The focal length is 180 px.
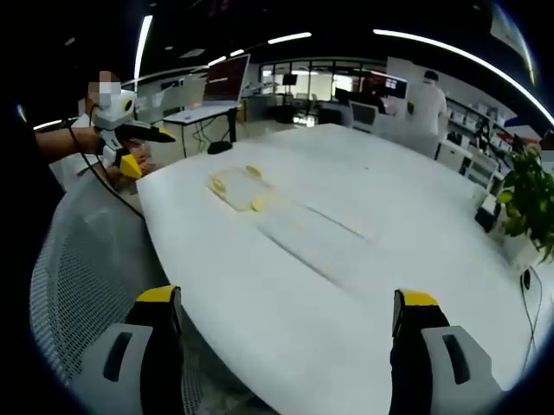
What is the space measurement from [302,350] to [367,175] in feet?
1.555

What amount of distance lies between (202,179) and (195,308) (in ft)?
1.147

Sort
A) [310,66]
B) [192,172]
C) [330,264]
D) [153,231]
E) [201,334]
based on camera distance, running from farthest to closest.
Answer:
1. [310,66]
2. [192,172]
3. [153,231]
4. [330,264]
5. [201,334]

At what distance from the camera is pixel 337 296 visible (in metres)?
0.211

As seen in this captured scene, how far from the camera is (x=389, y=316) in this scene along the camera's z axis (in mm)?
179

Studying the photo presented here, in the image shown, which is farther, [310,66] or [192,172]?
[310,66]

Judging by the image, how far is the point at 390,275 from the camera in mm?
231

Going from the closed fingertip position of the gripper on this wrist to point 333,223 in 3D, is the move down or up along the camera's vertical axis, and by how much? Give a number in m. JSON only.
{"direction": "up", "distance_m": 0.032}

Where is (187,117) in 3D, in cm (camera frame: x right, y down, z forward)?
(-38.3, -37.2, 58.7)

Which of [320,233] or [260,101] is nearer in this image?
[320,233]

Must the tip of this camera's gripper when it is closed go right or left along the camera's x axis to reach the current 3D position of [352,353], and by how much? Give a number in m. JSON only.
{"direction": "right", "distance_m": 0.066}

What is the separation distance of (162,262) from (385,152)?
34.49 inches

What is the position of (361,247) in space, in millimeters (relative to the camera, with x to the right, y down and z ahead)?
(127, 61, 277)

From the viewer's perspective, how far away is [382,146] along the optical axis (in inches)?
30.94

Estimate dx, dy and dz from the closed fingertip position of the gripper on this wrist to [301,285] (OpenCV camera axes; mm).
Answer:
(12, 44, 98)

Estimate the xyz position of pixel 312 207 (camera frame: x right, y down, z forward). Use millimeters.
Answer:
(56, -7, 361)

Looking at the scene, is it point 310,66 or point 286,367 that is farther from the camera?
point 310,66

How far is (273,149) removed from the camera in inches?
25.11

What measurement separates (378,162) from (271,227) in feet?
1.664

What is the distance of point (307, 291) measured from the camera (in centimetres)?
21.8

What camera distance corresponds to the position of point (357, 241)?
11.35 inches

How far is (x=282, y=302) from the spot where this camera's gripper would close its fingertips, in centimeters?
9.9

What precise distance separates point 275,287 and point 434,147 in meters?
1.169

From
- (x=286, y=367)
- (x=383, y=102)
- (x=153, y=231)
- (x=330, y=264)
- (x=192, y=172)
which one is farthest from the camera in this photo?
(x=383, y=102)

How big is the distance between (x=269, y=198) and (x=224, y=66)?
0.761 meters

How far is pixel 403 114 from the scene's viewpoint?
239.7 cm

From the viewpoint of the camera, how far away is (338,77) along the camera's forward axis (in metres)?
3.609
